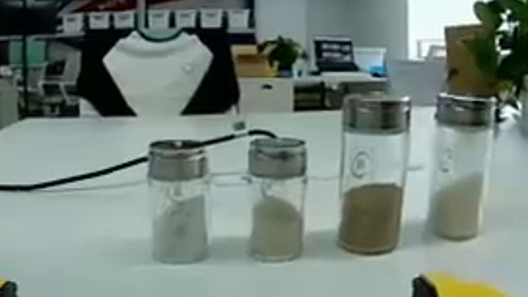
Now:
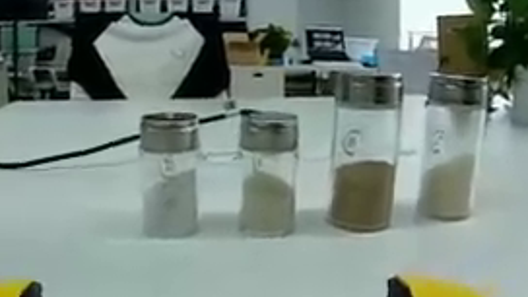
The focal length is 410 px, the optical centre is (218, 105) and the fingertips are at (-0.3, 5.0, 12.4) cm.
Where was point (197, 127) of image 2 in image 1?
[205, 153]
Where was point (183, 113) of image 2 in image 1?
[191, 141]
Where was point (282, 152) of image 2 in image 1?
[290, 178]
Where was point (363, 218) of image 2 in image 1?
[372, 241]
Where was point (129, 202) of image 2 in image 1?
[138, 229]
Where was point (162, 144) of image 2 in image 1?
[170, 173]
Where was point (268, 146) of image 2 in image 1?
[277, 172]
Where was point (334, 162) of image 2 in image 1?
[343, 185]
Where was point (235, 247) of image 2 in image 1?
[246, 271]
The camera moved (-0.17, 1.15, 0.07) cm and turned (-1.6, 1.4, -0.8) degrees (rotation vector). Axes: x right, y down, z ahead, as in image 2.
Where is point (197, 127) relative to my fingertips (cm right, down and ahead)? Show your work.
Match in image 1: (205, 153)
Lens distortion: too large to triangulate
Depth by eye ≈ 30.4 cm
Right of the camera = (x − centre x) × depth / focal length = (197 − 218) × 30.4 / 410 = -1.6 cm
Down from the camera = (y − centre y) × depth / focal length = (127 − 105) × 30.4 / 410 = 1.6 cm
Offset = (right, down, depth) − fingertips = (-1.6, 1.6, 30.4) − (-0.3, 5.0, 12.4) = (-1.3, -3.4, 18.0) cm
Between the fingers? no
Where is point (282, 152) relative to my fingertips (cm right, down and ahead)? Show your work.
Match in image 1: (290, 178)
Lens distortion: too large to triangulate
Depth by eye ≈ 29.6 cm
Right of the camera = (x − centre x) × depth / focal length = (282 − 218) × 29.6 / 410 = 4.6 cm
Down from the camera = (y − centre y) × depth / focal length = (152 − 105) × 29.6 / 410 = 3.4 cm
Offset = (right, down, depth) − fingertips = (4.6, 3.4, 29.6) − (-0.3, 5.0, 12.4) = (4.9, -1.6, 17.2) cm
Between the fingers? no
